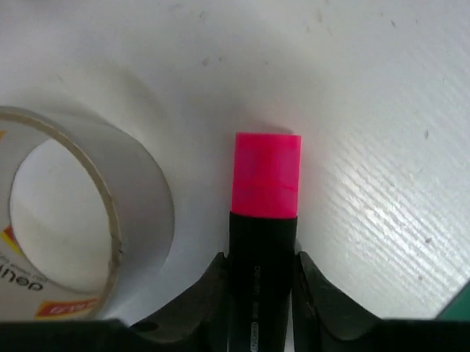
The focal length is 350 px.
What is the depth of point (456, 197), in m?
0.141
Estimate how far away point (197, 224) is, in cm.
15.3
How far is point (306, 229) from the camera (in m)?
0.148
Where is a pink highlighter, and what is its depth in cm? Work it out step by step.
Location: (263, 221)
Endpoints: (228, 255), (293, 258)
Apparent size = √((293 − 228)² + (258 − 255)²) = 65 px
True size ≈ 2.5 cm
Depth = focal length × true size ÷ apparent size = 350 × 2.5 ÷ 65 = 13.5 cm
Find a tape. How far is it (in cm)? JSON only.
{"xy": [13, 291], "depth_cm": 14.6}
